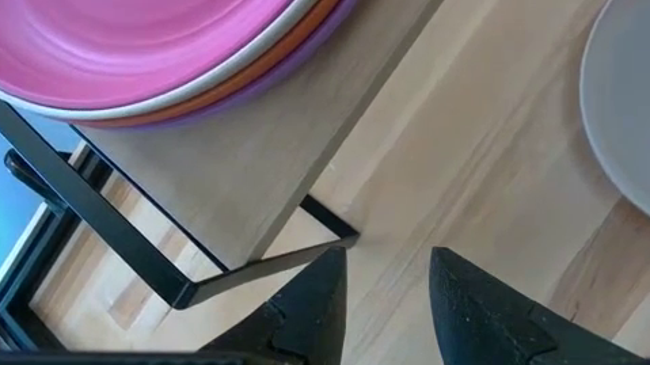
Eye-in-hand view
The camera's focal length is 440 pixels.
For this image, determine the depth of the spot at [426, 44].
[A] 54.8 cm
[B] 30.0 cm
Answer: [B]
ok so the spot at [410, 141] and the spot at [474, 362], which one is further away from the camera in this shot
[A] the spot at [410, 141]
[B] the spot at [474, 362]
Answer: [A]
Depth of the spot at [585, 152] from the viewer?
[A] 26.0 cm
[B] 13.5 cm
[C] 50.0 cm
Answer: [A]
Estimate the camera's range to the spot at [216, 18].
[A] 4.2 cm
[B] 14.6 cm
[C] 7.9 cm
[D] 27.2 cm
Answer: [B]
What is the Euclidean distance between the spot at [334, 68] and the spot at [474, 362]?
[A] 19.8 cm
[B] 11.4 cm
Answer: [B]
What's the extra depth of the spot at [631, 323] beyond the spot at [334, 68]?
[A] 17.5 cm
[B] 37.5 cm
[C] 8.2 cm
Answer: [C]
